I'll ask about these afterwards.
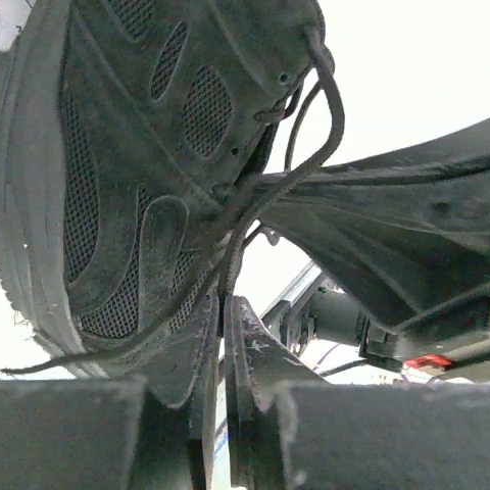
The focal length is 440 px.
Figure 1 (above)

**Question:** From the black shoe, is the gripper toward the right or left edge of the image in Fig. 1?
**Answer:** right

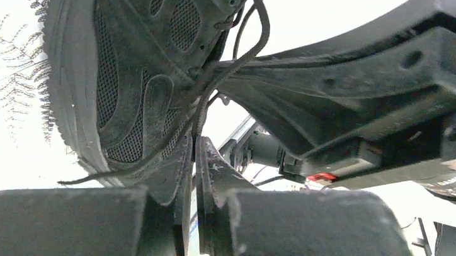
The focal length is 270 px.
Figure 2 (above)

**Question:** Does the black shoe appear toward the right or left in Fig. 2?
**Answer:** left

